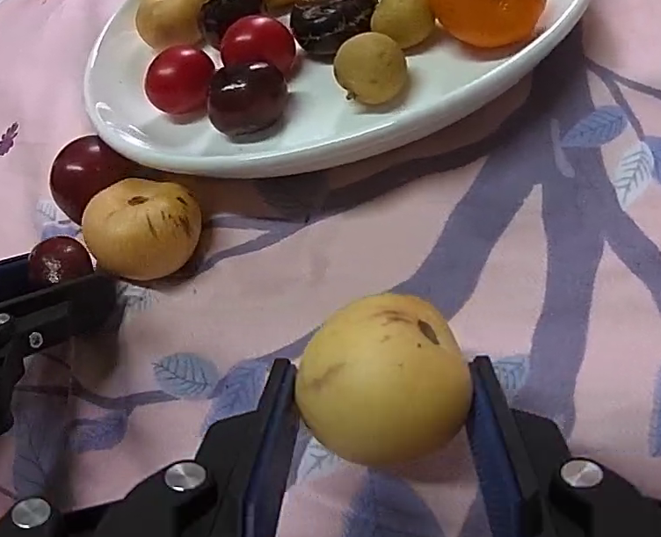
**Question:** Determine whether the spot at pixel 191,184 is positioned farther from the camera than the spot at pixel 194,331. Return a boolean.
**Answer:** true

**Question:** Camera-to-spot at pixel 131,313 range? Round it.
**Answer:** 0.19 meters

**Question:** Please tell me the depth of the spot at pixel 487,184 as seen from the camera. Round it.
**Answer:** 0.18 meters

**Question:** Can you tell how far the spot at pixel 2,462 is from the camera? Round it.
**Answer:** 0.18 meters

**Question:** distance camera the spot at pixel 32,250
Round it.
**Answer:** 0.19 meters

